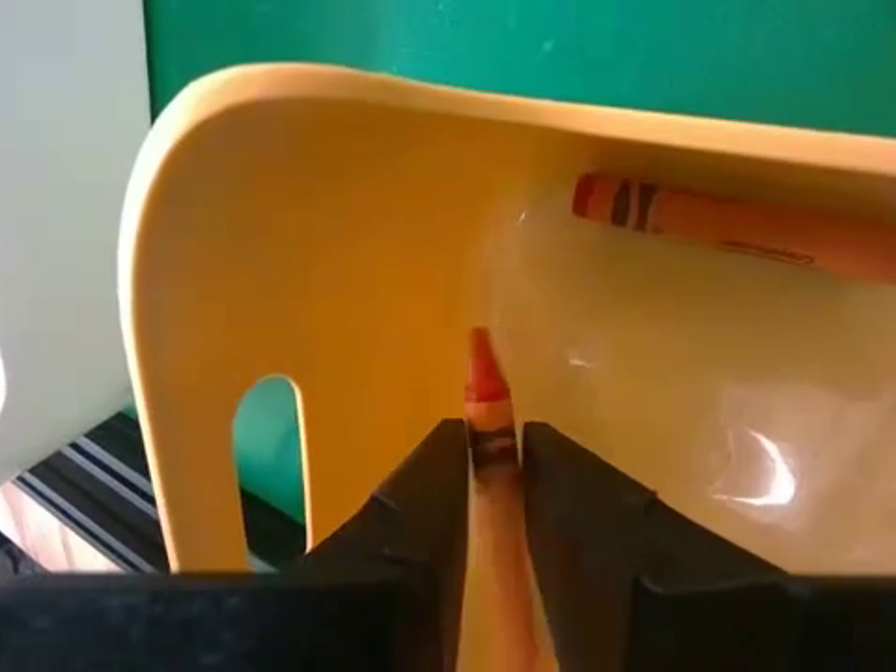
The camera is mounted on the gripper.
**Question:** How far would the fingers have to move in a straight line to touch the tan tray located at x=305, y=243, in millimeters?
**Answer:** around 49 mm

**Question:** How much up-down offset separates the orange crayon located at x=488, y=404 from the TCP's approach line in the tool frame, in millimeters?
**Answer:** up by 12 mm

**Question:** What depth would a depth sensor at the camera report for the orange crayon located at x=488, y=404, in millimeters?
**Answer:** around 98 mm

